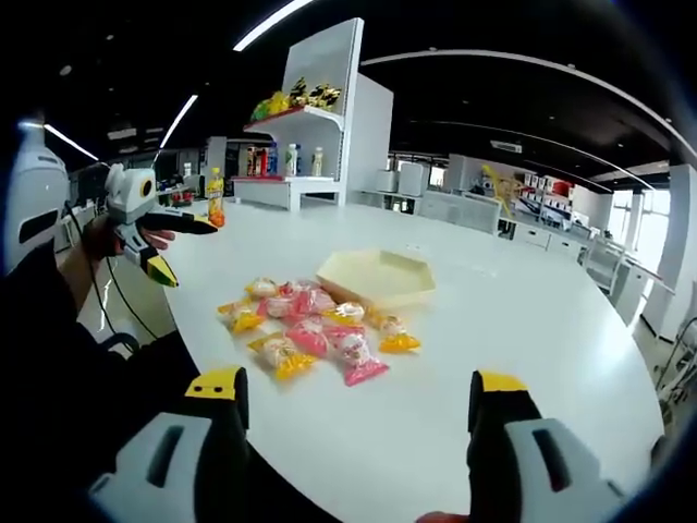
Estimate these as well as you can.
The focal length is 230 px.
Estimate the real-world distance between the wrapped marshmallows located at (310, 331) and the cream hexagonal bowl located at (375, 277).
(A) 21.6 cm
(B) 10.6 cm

(A) 21.6 cm

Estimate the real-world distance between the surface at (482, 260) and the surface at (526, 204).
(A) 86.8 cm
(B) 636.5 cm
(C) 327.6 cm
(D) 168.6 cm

(B) 636.5 cm

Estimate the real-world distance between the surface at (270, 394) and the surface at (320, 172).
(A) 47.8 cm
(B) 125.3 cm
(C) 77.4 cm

(B) 125.3 cm

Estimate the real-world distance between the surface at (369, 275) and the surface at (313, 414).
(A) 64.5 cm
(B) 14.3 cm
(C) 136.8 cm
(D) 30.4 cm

(D) 30.4 cm

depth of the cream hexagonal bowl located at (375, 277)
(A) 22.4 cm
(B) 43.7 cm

(B) 43.7 cm

